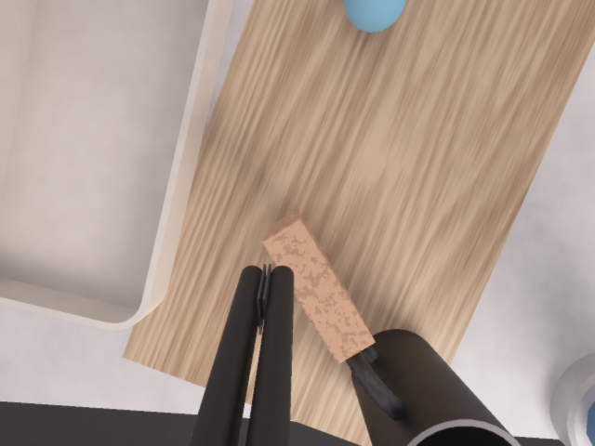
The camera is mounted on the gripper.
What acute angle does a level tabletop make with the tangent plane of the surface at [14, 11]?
About 90°.
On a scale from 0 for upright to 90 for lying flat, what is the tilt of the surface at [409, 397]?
About 0°.
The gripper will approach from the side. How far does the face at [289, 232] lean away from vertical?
About 89°.
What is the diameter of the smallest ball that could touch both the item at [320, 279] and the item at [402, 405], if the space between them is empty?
About 0.8 centimeters.
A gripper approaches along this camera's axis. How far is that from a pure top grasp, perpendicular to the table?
About 5°.
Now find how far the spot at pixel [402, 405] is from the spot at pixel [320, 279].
About 7.9 centimeters.
